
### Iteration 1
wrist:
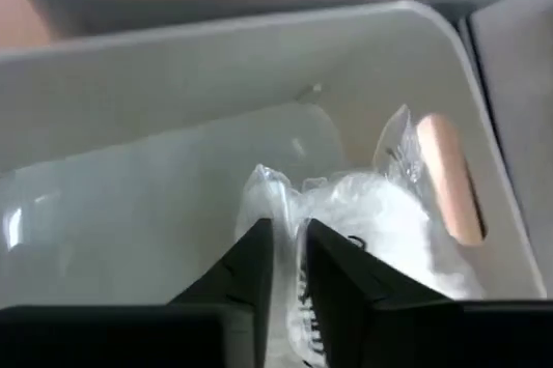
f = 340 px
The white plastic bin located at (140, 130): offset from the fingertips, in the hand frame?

64 millimeters to the left / 24 millimeters up / 50 millimeters forward


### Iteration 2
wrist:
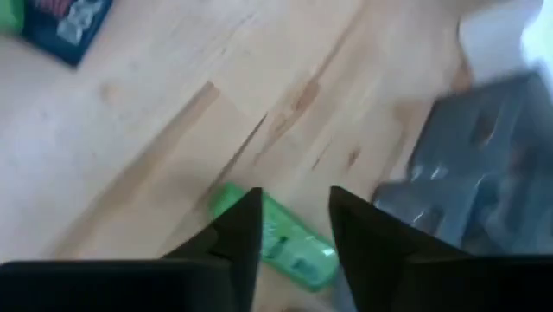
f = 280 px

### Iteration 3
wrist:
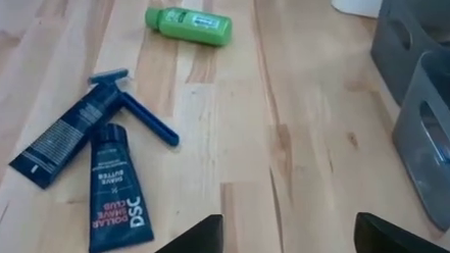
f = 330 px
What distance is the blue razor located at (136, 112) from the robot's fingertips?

255 millimeters


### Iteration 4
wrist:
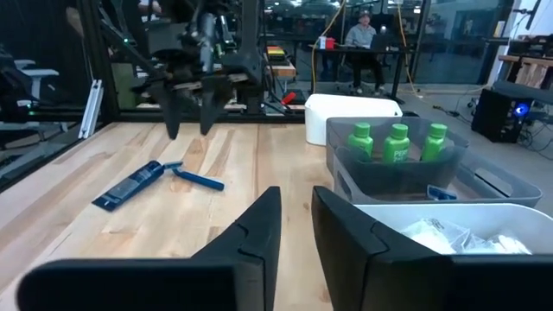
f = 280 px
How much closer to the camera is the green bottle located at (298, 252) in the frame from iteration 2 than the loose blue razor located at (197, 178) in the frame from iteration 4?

275 millimeters

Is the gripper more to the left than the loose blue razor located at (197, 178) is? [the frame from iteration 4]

no

